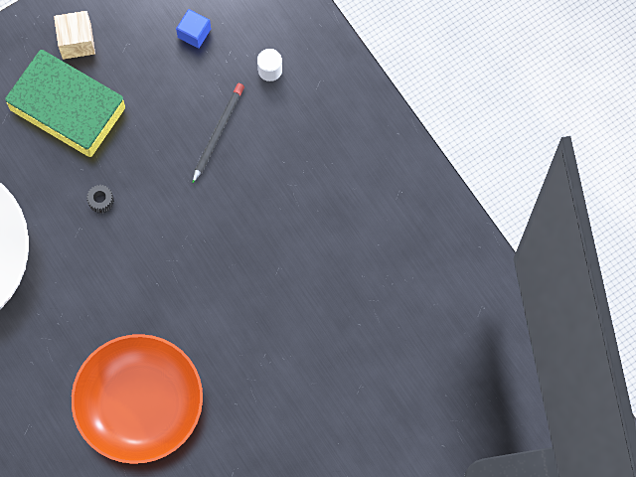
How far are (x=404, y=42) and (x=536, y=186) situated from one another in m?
0.33

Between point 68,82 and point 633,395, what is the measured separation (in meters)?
1.16

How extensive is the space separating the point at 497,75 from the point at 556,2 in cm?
16.7

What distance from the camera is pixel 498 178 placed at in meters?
2.77

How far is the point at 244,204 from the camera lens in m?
1.91

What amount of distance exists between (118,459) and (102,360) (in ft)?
0.37

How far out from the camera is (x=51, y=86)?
1916 mm

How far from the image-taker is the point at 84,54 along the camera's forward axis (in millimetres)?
1957

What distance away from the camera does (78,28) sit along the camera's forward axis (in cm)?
193.0

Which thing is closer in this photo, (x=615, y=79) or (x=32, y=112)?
(x=32, y=112)

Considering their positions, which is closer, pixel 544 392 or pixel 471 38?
pixel 544 392

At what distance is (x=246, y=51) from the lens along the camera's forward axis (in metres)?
1.96

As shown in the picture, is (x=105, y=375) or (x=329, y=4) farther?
(x=329, y=4)

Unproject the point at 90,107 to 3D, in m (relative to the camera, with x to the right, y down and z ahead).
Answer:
(-0.253, -0.146, 1.909)

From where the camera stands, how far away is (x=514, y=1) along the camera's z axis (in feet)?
9.40

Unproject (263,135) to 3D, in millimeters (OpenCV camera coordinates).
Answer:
(-61, -116, 1933)

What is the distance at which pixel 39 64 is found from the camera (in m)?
1.92
